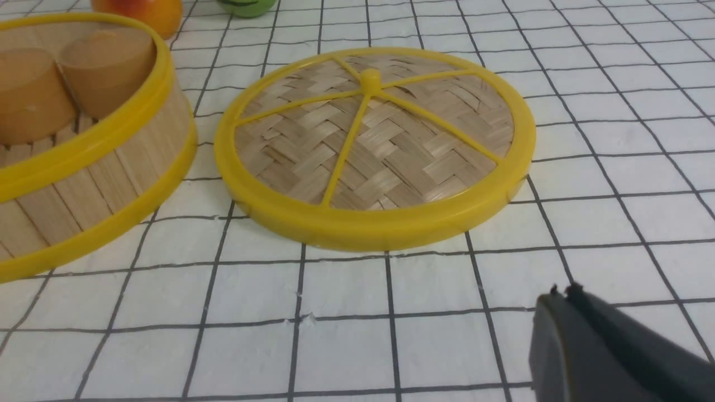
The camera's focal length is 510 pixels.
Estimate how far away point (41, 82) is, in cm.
33.5
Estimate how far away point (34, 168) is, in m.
0.26
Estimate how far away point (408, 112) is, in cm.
33.7
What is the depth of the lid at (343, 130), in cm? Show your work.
Physical size ≈ 21.3 cm
Edge pixels: (218, 134), (533, 125)
Apparent size = sqrt((533 - 218)^2 + (134 - 125)^2) = 315 px
Depth = focal length * physical size / apparent size = 510 * 21.3 / 315 = 34.5 cm
